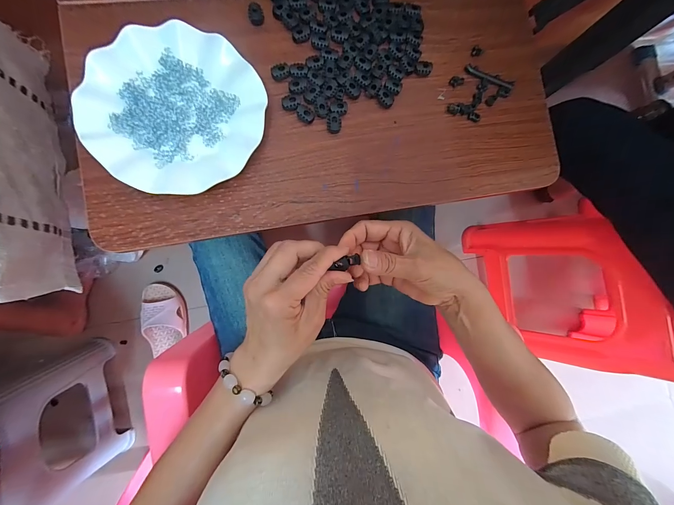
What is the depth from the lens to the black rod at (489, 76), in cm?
37.5
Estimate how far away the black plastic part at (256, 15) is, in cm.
34.5
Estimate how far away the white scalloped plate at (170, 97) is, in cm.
31.4
